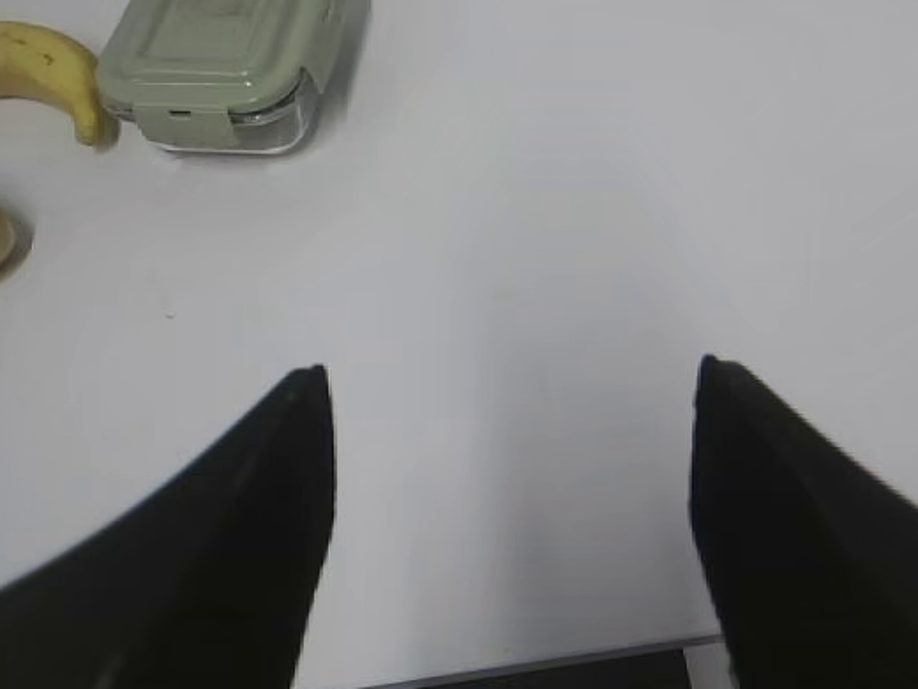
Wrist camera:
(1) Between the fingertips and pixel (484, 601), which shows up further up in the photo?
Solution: the fingertips
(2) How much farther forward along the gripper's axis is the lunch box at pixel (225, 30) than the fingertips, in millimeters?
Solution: about 322mm
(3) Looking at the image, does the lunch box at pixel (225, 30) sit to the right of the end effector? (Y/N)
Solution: N
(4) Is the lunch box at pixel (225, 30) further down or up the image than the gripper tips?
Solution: up
